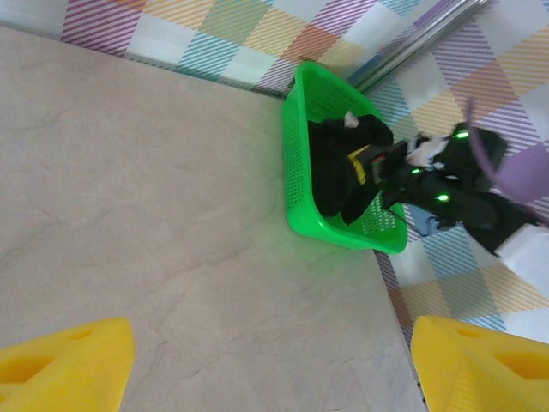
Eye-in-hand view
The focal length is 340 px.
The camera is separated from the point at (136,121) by 0.49 metres.
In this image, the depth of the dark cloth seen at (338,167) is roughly 0.58 metres.
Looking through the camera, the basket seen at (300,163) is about 0.56 metres away.
